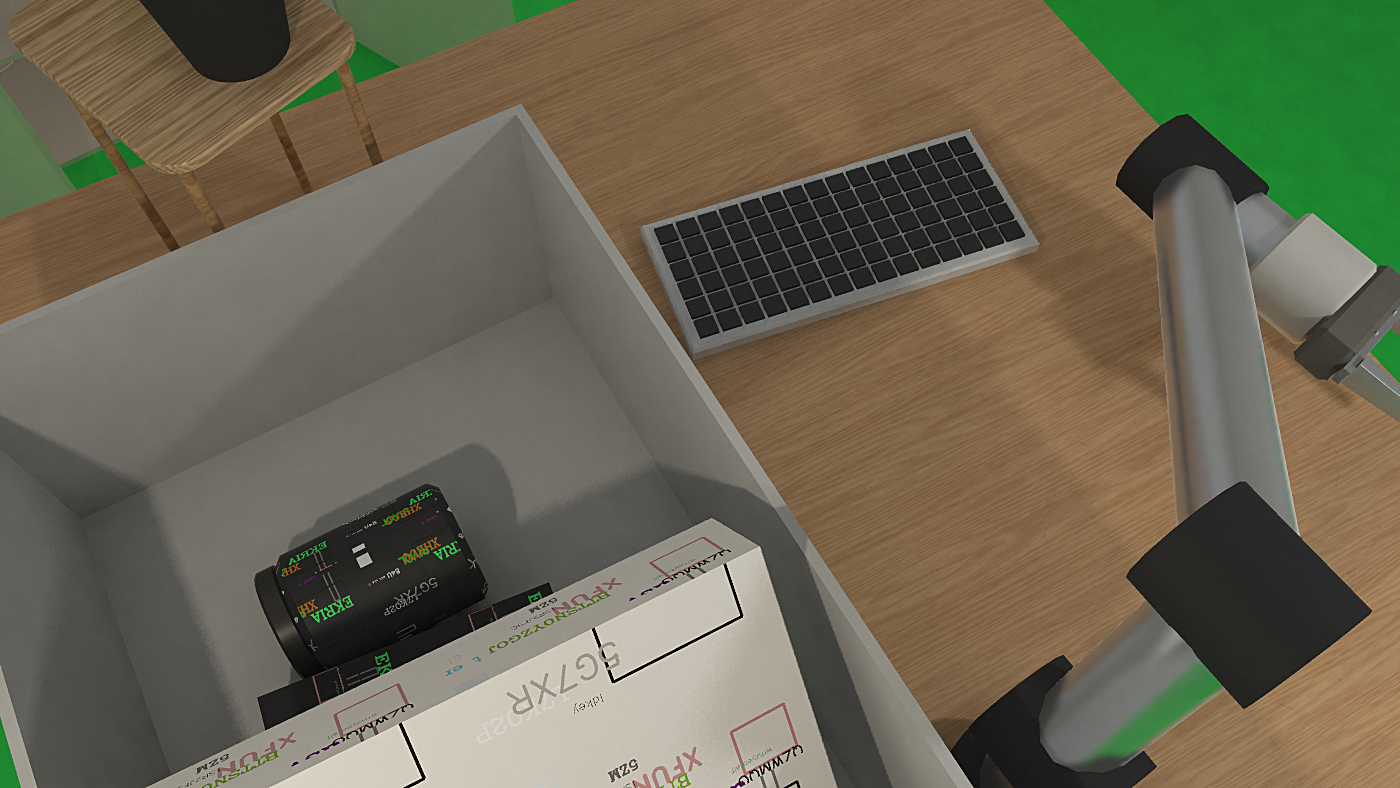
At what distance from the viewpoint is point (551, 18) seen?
114.2 cm

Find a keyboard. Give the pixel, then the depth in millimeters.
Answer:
[834, 242], 996 millimeters

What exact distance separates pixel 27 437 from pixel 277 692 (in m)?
0.236

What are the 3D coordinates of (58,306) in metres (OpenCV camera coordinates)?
(-0.382, -0.052, 0.729)

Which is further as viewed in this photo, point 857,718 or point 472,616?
point 472,616

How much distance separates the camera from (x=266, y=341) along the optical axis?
0.848m

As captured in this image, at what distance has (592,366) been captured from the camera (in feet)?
3.140

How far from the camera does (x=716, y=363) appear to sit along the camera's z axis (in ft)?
3.154

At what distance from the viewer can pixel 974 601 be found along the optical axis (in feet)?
2.841

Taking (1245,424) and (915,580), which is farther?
(915,580)

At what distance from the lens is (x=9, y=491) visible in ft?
2.531

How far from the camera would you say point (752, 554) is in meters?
0.608

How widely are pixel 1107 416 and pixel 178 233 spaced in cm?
76.8

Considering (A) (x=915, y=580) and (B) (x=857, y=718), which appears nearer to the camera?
(B) (x=857, y=718)

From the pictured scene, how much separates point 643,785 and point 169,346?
43.8cm

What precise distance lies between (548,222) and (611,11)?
1.207ft

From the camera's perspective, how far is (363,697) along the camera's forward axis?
0.585 metres

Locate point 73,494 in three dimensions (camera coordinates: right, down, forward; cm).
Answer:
(-44.5, 7.1, 87.1)
